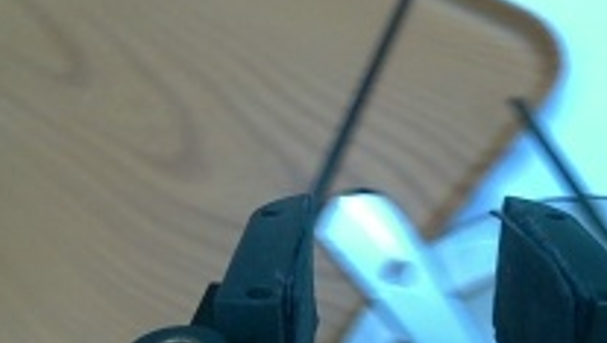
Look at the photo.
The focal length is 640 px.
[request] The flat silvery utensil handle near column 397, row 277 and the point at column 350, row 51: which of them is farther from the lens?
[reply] point at column 350, row 51
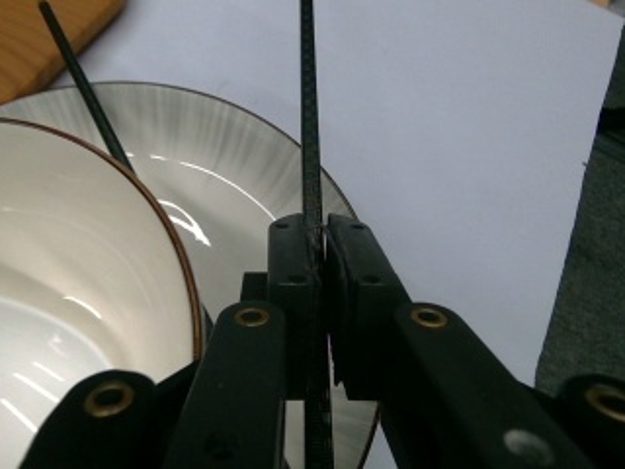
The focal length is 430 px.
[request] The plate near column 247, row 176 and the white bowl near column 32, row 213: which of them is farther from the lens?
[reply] plate
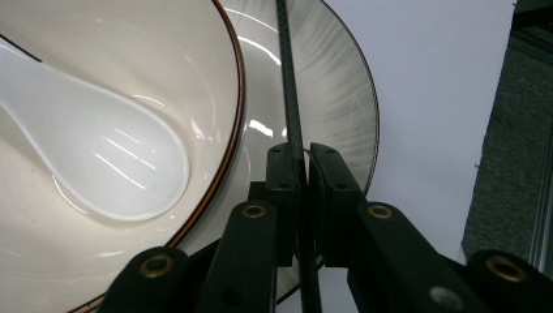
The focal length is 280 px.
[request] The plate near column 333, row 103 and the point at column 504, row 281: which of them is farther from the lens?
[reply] plate near column 333, row 103
